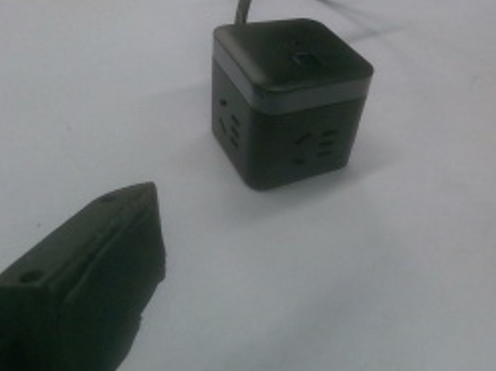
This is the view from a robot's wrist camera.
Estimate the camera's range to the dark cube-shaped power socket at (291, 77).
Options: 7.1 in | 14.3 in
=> 7.1 in
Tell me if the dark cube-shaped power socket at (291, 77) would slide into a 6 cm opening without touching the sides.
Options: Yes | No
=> No
